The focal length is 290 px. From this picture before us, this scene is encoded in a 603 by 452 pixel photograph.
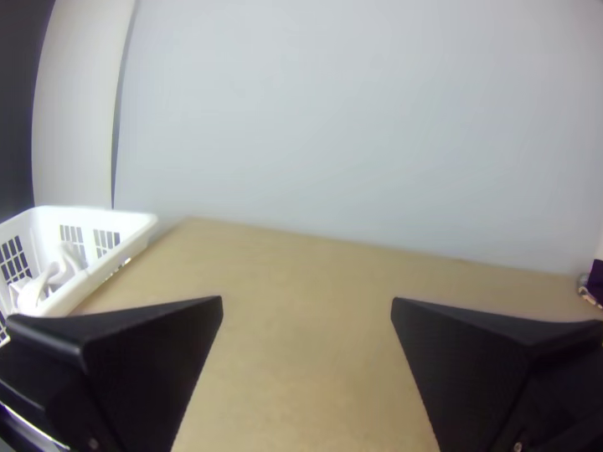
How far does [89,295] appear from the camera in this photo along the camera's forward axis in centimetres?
26.3

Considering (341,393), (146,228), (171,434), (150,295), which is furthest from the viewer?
(146,228)

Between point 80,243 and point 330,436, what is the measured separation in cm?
58.4

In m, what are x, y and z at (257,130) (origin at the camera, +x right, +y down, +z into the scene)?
(-0.113, -0.245, 0.712)

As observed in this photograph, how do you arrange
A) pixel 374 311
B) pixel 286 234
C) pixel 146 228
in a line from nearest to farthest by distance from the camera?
pixel 374 311 < pixel 146 228 < pixel 286 234

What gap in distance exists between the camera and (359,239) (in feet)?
2.554

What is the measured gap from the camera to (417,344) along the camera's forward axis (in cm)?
8.5

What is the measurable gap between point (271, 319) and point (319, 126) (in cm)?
52.5

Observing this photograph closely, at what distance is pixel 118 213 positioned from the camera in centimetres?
45.9

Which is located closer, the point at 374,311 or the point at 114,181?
the point at 374,311

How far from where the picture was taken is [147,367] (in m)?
0.061

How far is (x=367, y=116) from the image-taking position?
66.3 centimetres

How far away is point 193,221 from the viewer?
0.529 meters

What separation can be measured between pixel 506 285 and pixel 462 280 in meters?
0.118

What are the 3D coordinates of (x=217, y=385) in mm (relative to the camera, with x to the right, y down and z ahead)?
(-70, 131, 205)

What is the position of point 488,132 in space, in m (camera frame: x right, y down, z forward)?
(0.501, -0.254, 0.629)

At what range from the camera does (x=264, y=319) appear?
11.82 inches

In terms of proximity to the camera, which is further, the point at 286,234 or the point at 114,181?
the point at 114,181

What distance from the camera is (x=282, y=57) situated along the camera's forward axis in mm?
628

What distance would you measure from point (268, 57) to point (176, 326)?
71.8 cm

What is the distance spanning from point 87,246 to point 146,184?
1.186 feet

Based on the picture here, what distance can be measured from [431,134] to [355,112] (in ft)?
0.668

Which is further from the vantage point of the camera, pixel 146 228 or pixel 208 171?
pixel 208 171
